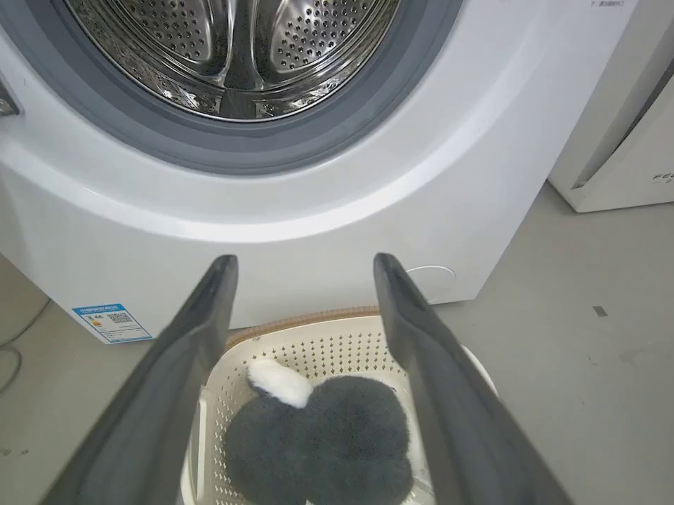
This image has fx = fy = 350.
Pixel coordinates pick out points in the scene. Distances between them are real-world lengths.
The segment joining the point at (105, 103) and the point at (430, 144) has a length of 30 cm.
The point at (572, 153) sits 70 cm from the camera.
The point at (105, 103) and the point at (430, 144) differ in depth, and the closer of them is the point at (105, 103).
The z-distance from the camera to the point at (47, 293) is 40 cm.
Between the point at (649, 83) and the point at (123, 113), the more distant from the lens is the point at (649, 83).
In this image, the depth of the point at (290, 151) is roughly 33 cm.
